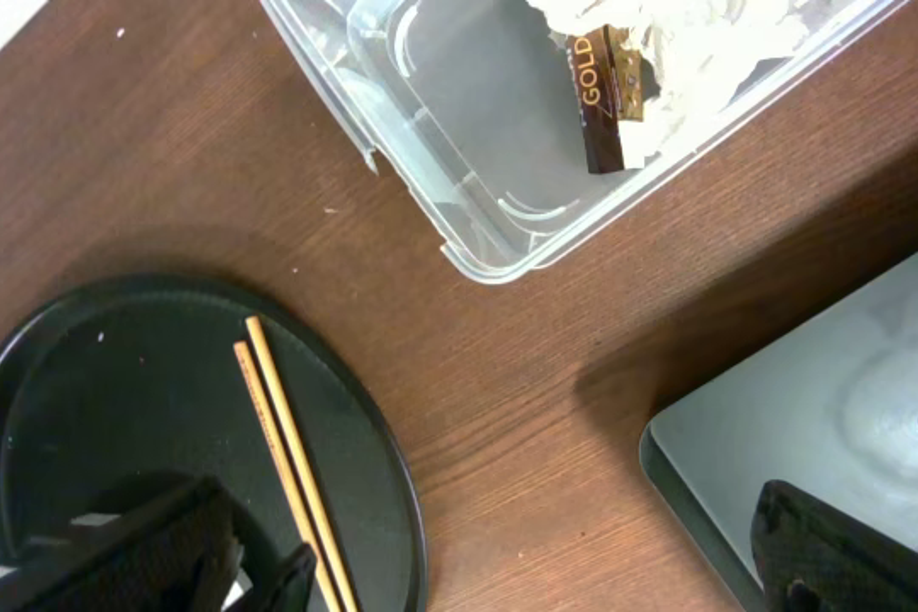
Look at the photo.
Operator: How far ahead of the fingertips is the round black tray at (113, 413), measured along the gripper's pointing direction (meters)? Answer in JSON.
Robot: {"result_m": 0.250}
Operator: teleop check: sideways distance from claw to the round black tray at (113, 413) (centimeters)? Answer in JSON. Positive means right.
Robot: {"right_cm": -27.0}
